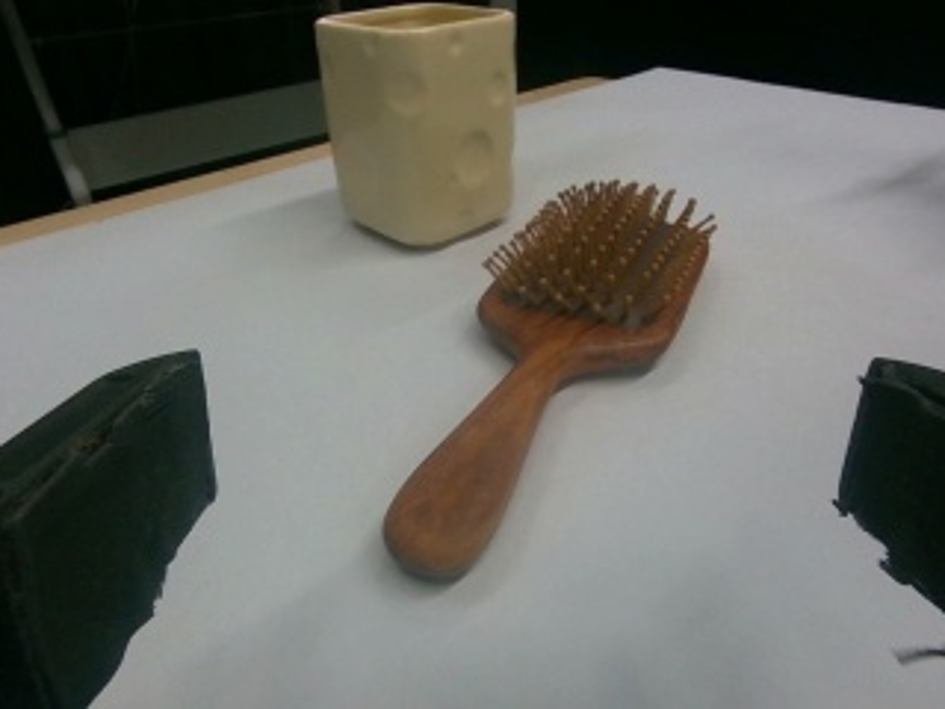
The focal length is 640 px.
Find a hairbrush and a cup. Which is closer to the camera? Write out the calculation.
Hairbrush: at (535, 367), depth ~ 23.4 cm
Cup: at (420, 119), depth ~ 30.9 cm
Comparison: 23.4 < 30.9
Answer: hairbrush
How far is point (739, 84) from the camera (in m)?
0.637
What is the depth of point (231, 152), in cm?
178.2
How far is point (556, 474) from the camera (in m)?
0.214
